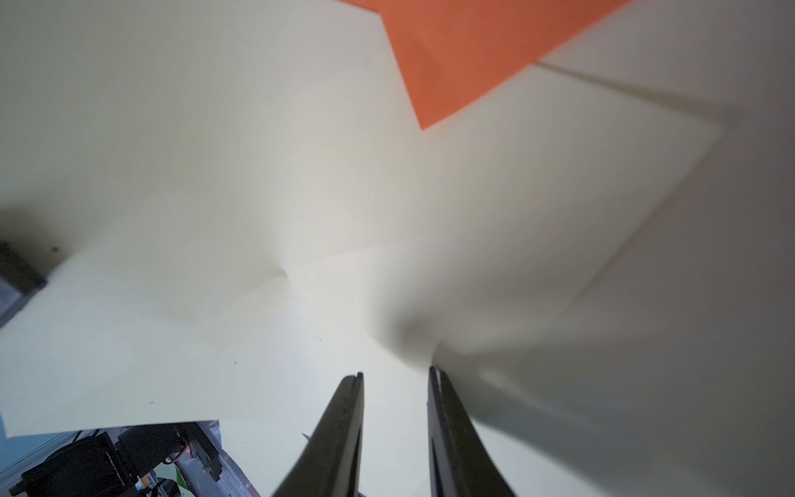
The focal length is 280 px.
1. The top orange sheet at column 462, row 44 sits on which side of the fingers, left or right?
right
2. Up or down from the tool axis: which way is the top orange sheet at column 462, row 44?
up
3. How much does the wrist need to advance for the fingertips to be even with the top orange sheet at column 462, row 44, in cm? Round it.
1
